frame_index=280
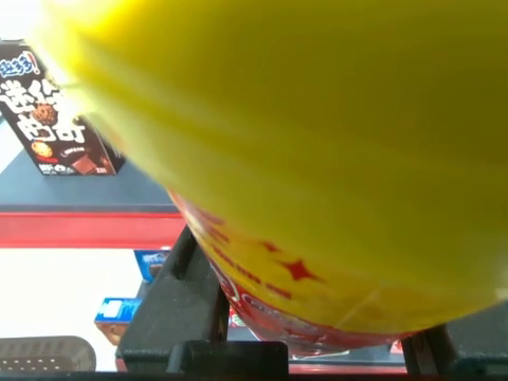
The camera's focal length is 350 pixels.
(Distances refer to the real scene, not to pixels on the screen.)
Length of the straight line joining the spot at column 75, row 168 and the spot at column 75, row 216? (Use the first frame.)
approx. 61 millimetres
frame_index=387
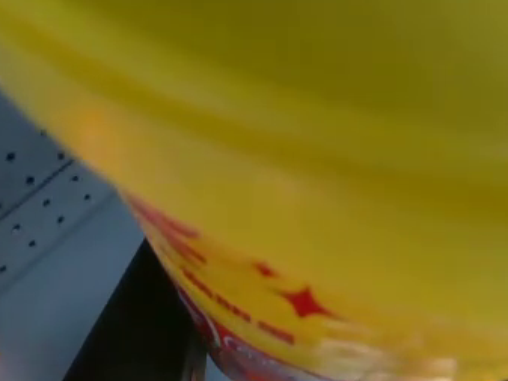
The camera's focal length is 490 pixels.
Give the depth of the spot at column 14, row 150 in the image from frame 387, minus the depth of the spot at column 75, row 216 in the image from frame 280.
-68 millimetres
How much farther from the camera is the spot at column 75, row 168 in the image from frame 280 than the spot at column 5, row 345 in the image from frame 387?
72 millimetres
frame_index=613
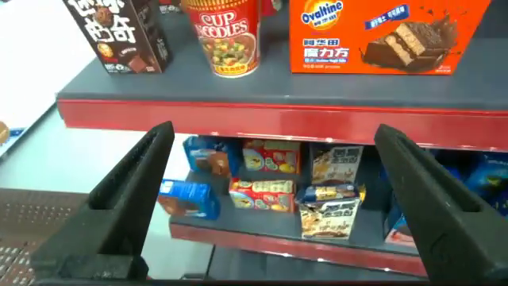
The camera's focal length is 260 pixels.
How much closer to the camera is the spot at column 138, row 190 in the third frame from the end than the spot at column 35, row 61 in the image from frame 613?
1018 millimetres
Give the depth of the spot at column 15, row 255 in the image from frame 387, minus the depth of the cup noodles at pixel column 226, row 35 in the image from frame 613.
62 millimetres
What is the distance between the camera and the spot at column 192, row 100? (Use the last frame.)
approx. 318 millimetres
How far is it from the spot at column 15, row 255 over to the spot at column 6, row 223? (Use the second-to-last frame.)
approx. 30 millimetres
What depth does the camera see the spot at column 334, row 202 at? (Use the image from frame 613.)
approx. 482 millimetres
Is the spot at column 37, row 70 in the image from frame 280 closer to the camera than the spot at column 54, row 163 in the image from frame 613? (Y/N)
Y
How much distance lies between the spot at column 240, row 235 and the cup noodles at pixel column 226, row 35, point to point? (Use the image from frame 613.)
approx. 471 millimetres
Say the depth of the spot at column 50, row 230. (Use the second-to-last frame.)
approx. 357 millimetres
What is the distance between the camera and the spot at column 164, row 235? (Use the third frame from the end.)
approx. 369 millimetres
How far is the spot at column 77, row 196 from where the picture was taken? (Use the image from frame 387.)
approx. 361 millimetres
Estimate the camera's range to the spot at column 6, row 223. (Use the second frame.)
approx. 326 millimetres
